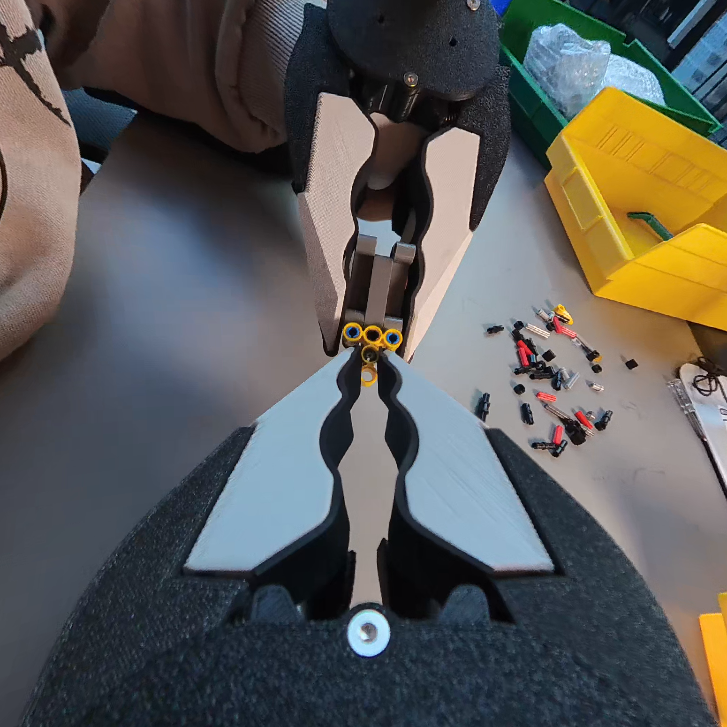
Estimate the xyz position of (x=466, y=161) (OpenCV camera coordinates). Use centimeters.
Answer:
(4.4, -8.5, 16.6)

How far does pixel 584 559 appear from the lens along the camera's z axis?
0.062 meters

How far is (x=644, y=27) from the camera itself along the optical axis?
3614mm

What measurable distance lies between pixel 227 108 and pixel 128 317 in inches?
6.22

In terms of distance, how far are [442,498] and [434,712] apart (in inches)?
1.42

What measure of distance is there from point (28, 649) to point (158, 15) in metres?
0.317

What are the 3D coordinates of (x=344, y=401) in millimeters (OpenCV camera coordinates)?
(-5, 11, 104)

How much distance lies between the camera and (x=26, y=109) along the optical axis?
167mm

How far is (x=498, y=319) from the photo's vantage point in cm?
31.5

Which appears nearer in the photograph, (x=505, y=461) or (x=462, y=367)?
(x=505, y=461)

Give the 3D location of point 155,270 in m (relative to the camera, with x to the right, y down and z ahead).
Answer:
(-0.118, -0.052, 0.223)

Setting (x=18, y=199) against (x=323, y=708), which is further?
(x=18, y=199)

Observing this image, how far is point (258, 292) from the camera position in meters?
0.241

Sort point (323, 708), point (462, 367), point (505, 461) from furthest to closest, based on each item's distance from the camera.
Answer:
point (462, 367) → point (505, 461) → point (323, 708)

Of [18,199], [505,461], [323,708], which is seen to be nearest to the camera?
[323,708]

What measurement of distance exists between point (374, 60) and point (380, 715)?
7.74 inches

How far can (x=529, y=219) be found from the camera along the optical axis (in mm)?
423

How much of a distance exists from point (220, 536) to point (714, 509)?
0.392 metres

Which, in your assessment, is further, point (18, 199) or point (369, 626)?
point (18, 199)

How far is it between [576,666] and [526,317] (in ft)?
1.038

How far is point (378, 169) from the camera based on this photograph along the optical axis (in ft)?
0.662

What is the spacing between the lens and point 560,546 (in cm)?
6.4

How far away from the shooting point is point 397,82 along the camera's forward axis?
0.159 m
